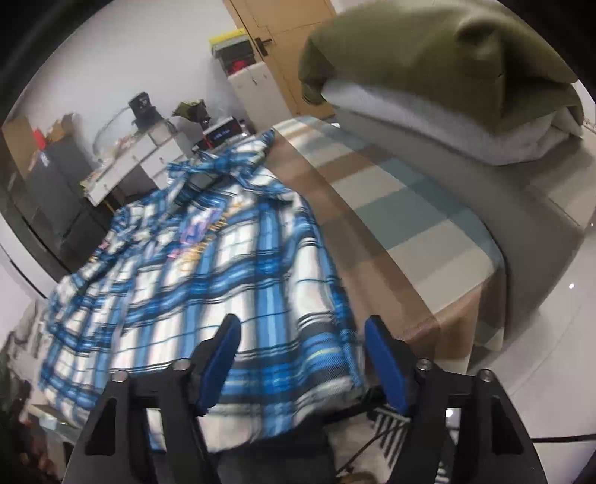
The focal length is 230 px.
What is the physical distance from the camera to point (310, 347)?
4.73 inches

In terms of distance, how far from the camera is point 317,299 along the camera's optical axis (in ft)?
0.464

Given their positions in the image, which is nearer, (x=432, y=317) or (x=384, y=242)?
(x=432, y=317)

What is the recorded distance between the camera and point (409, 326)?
119 millimetres

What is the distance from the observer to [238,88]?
46.83 inches

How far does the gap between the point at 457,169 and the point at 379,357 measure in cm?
16.7

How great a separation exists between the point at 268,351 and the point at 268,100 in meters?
1.642

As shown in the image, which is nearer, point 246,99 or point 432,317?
point 432,317

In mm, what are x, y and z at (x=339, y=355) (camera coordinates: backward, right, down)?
(-112, 18, 52)

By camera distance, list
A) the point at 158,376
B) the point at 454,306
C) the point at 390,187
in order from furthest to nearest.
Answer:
the point at 390,187 → the point at 454,306 → the point at 158,376

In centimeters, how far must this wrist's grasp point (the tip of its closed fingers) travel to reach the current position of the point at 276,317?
3.0

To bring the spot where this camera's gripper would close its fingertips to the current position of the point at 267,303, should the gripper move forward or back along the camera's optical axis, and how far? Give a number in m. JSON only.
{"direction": "forward", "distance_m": 0.032}

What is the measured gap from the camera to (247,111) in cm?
131.1

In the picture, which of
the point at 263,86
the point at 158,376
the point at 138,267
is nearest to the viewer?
the point at 158,376

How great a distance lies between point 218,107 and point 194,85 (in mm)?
322

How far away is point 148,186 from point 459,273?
221.1cm

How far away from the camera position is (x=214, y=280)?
196 mm

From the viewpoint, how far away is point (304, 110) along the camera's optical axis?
181.7cm

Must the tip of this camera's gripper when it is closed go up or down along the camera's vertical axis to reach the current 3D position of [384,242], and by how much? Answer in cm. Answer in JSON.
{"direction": "up", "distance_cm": 4.7}

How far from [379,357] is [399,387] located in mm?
24

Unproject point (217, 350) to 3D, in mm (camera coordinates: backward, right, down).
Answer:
(-85, -36, 39)

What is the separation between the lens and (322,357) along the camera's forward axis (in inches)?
4.46

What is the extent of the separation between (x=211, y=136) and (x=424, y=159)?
141.3 cm

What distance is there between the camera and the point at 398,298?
0.439 feet

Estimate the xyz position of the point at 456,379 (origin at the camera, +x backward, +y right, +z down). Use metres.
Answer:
(-0.061, 0.055, 0.044)

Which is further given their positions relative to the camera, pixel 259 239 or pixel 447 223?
pixel 259 239

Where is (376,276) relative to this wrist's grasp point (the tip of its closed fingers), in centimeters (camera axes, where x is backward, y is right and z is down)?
(-2.2, 4.8, -2.4)
